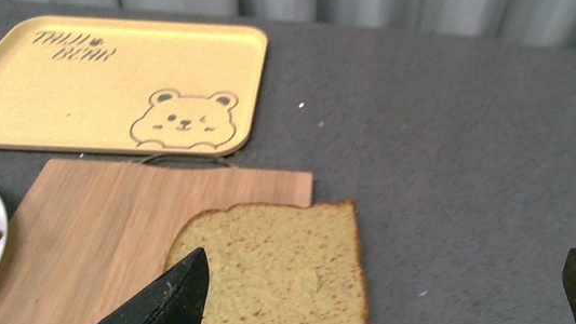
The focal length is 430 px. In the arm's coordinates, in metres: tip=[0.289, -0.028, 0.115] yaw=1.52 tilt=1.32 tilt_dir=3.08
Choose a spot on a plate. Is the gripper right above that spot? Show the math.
Plate: at (2, 223)
Where the gripper would land: below the picture
Error right in the picture ~ -0.254 m
Error up in the picture ~ 0.139 m
Picture right, in the arm's axes = (cos(yaw), sin(yaw)) = (cos(1.52), sin(1.52)) = (0.051, 0.999)
Picture up, in the arm's axes = (-sin(yaw), cos(yaw)) = (-0.999, 0.051)
Move = error right * picture right + error up * picture up = -0.254 * (0.051, 0.999) + 0.139 * (-0.999, 0.051) = (-0.152, -0.247) m
Target = tip + move = (0.289, -0.028) + (-0.152, -0.247) = (0.137, -0.275) m
Length of the move = sqrt((-0.152)**2 + (-0.247)**2) = 0.290 m
Lined up (within 0.02 m)? 0.290 >= 0.02, so no
